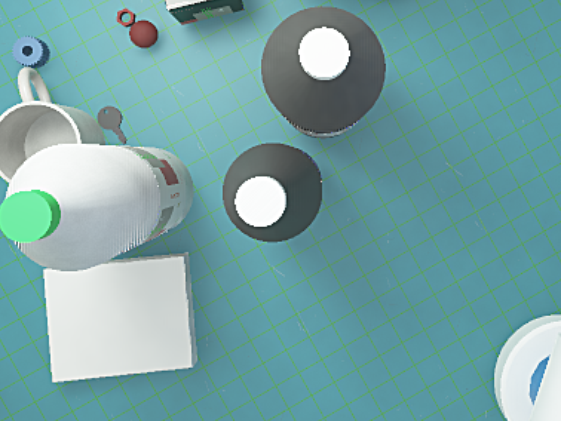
How far does the spot at (61, 317) lie from the point of view of this shot? Tell me briefly.
Answer: Maybe 0.746 m.
Is the bottle at (269, 194) less than 1 m away from where the picture was taken? Return a boolean.
Answer: true
Is the gear at (27, 48) nearer to the point the photo was taken from than the spot at (94, 177)? Return a boolean.
Answer: false
the camera and the box at (120, 317) less than 0.5 m apart? Return a boolean.
Answer: false
the camera and the spot at (539, 86) less than 1 m apart? Return a boolean.
Answer: true
What distance is the spot at (166, 349) from the camera at? Tell me briefly.
Answer: Its depth is about 0.743 m.
How much distance lies between the gear at (27, 48) and the spot at (514, 154), point to point? Tell me briefly.
Answer: About 0.499 m.
Quick check: how far is the bottle at (269, 194) from the spot at (61, 317)? Tell me briefly.
Answer: I get 0.372 m.
